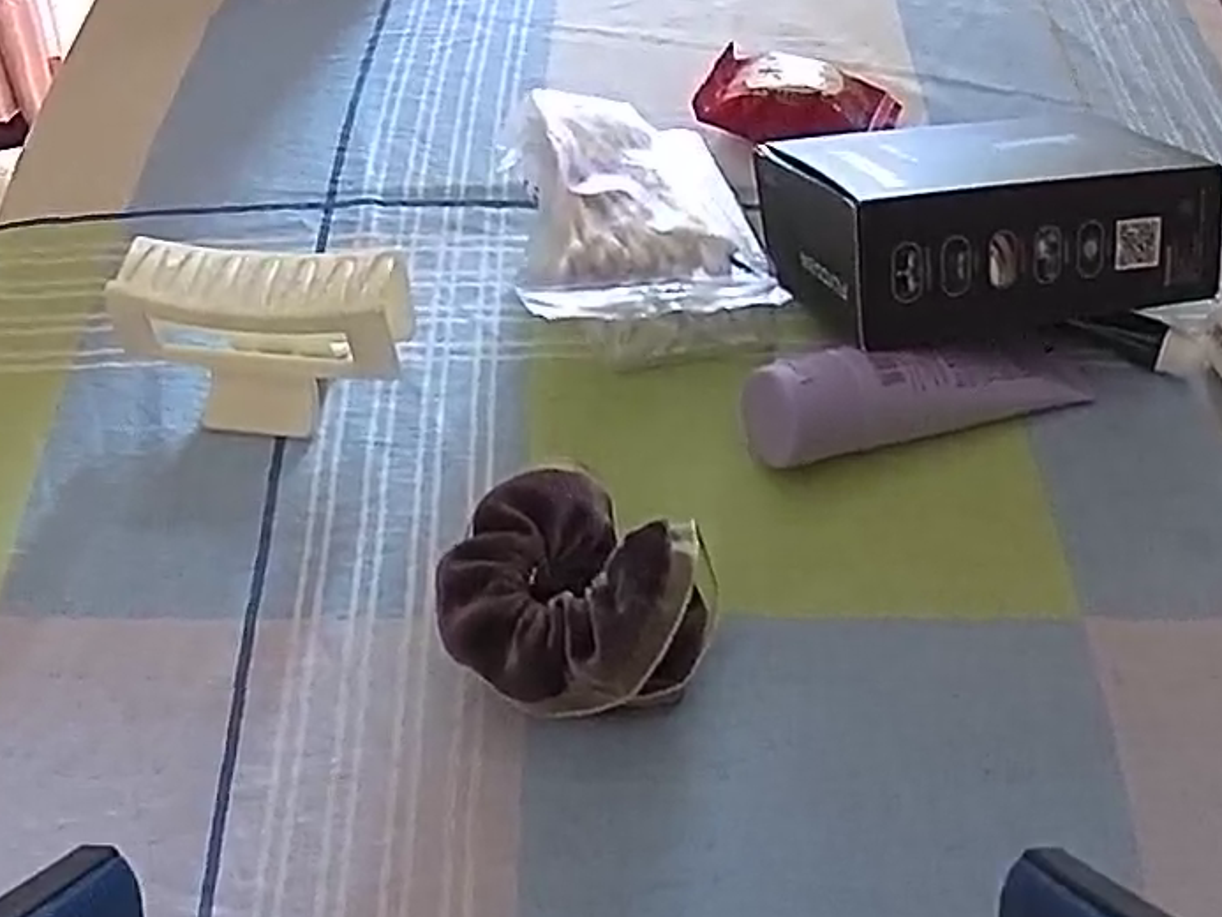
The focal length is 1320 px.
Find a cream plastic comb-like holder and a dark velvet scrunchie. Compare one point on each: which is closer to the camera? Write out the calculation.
Cream plastic comb-like holder: at (268, 328), depth ~ 36.0 cm
Dark velvet scrunchie: at (563, 616), depth ~ 29.9 cm
Comparison: 29.9 < 36.0
Answer: dark velvet scrunchie
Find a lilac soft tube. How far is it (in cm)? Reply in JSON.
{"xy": [827, 401], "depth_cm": 35.3}
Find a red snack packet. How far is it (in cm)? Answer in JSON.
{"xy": [769, 97], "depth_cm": 44.5}
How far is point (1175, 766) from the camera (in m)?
0.310
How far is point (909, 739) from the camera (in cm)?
31.7
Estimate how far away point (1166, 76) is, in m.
0.501
